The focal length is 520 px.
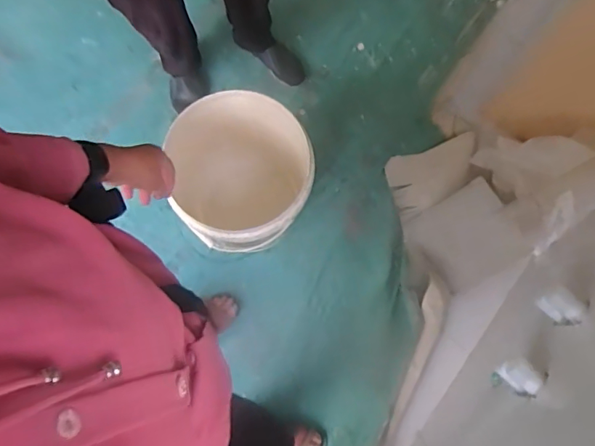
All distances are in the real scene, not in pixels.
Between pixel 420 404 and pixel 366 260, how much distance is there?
0.37m

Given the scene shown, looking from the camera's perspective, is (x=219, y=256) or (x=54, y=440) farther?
(x=219, y=256)

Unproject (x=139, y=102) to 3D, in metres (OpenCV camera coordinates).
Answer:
(-0.435, -0.334, 1.451)

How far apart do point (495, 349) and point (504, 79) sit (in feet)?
2.27

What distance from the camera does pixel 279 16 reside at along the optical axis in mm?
1556

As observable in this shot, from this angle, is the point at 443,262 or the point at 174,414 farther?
the point at 443,262

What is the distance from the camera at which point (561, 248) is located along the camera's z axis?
1.23 metres

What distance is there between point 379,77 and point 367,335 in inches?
28.64

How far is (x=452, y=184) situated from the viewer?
1.35 metres

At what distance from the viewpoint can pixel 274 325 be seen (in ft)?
4.32

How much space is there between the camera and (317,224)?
1.40m

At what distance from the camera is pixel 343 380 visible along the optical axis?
3.984 feet

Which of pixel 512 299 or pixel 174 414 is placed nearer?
pixel 174 414

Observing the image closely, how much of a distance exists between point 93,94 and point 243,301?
73.5 centimetres

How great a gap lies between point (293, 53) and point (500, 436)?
3.689 ft

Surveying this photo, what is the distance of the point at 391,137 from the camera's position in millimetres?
1442

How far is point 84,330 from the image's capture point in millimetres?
275

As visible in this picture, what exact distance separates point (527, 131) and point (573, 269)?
0.39 meters

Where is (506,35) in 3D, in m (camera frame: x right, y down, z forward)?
(0.607, -0.546, 1.500)

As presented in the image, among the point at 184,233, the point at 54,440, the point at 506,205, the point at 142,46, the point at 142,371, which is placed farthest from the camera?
the point at 142,46

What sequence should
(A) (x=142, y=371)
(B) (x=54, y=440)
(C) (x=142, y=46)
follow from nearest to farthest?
(B) (x=54, y=440) < (A) (x=142, y=371) < (C) (x=142, y=46)

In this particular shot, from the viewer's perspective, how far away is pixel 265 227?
1.04 m

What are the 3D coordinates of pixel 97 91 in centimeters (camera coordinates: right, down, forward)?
(-56.5, -37.1, 148.9)
